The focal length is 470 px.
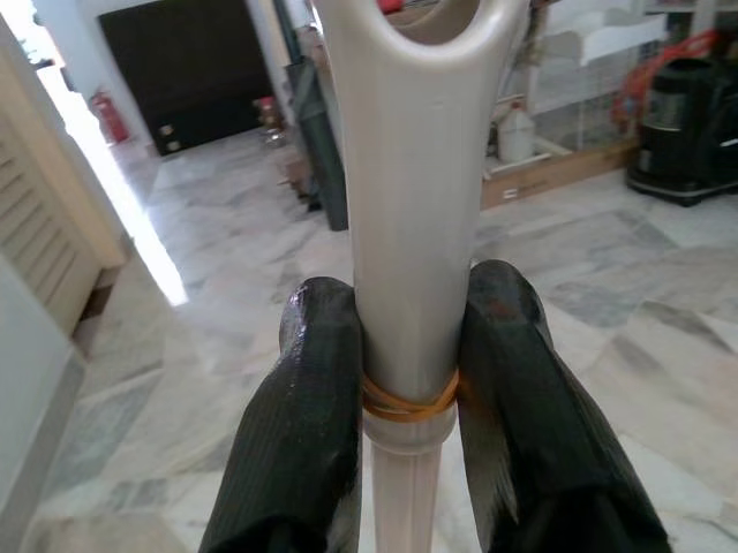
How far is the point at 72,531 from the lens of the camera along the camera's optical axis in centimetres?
94.6

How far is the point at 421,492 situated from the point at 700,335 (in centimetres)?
116.4

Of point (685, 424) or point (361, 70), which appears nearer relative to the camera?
point (361, 70)

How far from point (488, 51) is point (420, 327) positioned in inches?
1.69

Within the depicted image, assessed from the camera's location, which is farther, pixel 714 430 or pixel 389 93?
pixel 714 430

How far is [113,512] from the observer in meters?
0.96

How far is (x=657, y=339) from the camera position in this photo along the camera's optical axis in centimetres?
105.2

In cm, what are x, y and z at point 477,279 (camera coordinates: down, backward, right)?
(0.1, -9.7, 2.2)

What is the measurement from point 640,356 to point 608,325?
11.5 cm

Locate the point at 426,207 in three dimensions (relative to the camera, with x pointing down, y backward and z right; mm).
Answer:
(-10, -70, 8)

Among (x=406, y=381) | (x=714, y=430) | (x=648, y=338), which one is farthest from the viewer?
(x=648, y=338)

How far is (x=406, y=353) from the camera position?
8.2 centimetres

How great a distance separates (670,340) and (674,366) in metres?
0.08

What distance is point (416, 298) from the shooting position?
7.7cm

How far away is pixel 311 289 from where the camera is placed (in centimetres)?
10.2

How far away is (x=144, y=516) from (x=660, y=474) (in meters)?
0.98

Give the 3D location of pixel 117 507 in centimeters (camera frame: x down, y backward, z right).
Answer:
(48.3, -97.3, -53.1)

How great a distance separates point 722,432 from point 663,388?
0.12 m

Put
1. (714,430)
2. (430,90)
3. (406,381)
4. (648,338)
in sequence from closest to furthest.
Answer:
1. (430,90)
2. (406,381)
3. (714,430)
4. (648,338)

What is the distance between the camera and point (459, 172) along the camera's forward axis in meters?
0.07

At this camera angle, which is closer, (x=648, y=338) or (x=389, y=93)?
(x=389, y=93)

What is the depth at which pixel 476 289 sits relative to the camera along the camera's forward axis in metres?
0.09

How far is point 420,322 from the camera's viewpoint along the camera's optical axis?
7.9 centimetres
